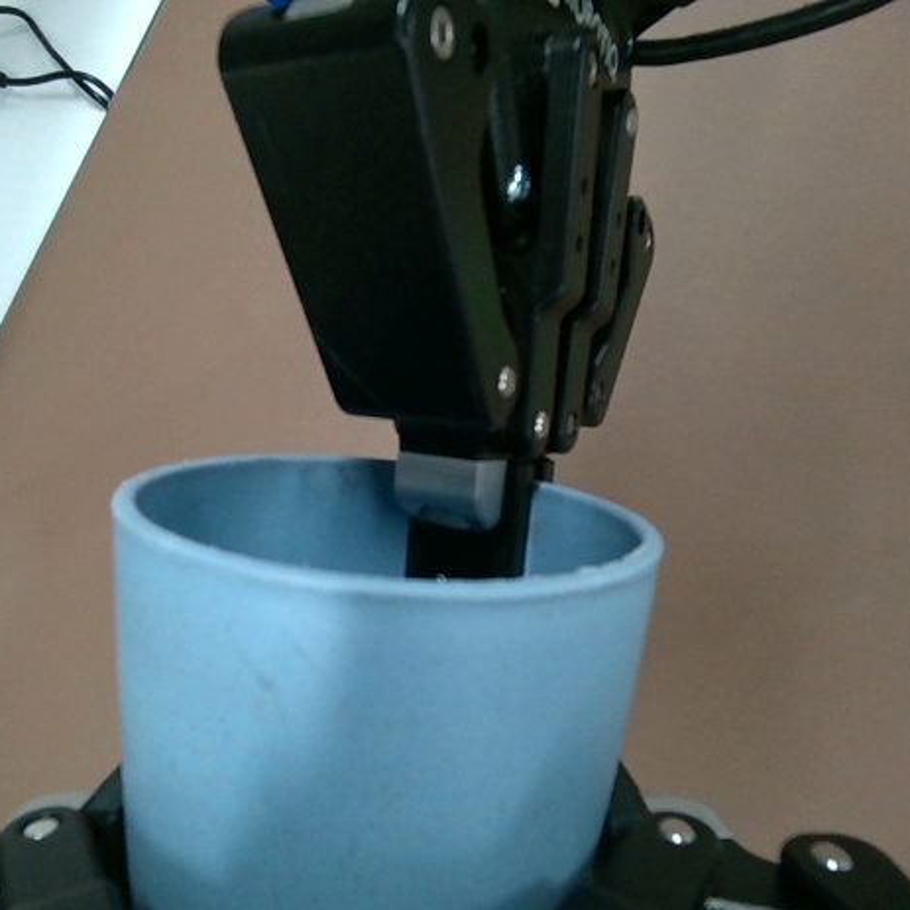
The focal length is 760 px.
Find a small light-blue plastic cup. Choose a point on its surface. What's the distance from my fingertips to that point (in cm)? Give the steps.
Where the fingertips would meet: pixel (379, 768), depth: about 16.4 cm
Small light-blue plastic cup: pixel (370, 755), depth: about 8.7 cm
Forward = object depth - fingertip depth = 8.7 - 16.4 = -7.7 cm
Right of the fingertips: about 0.4 cm
Down from the fingertips: about -3.1 cm
Total distance = sqrt(forward^2 + right^2 + down^2) = sqrt((-7.7)^2 + 0.4^2 + (-3.1)^2) = 8.3 cm
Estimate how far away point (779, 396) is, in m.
0.531
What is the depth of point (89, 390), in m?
0.582
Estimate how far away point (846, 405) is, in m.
0.525
